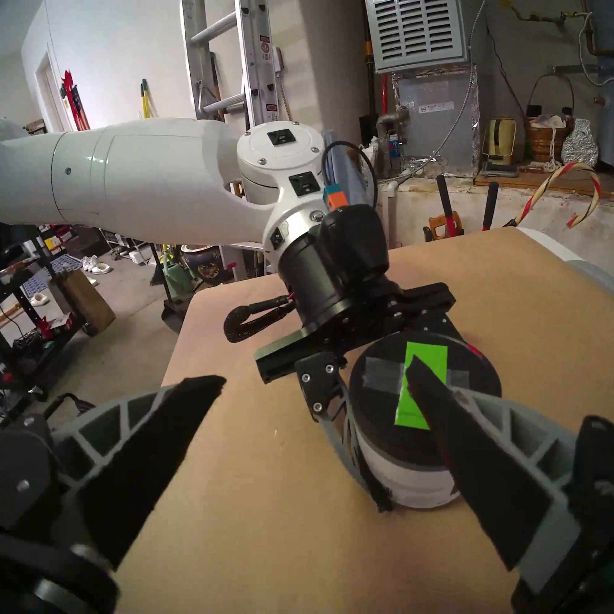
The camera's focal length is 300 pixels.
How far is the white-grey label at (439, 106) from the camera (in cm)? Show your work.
Real size: about 15.0 cm
Opposite edges: (418, 109), (454, 105)
Size in the image = sqrt((454 - 418)^2 + (109 - 105)^2) = 36 px
Depth = focal length * real size / size in the image = 300 * 15.0 / 36 = 125.0 cm
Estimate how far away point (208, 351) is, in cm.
31.3
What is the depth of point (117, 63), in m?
1.821
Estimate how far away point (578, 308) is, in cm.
25.5
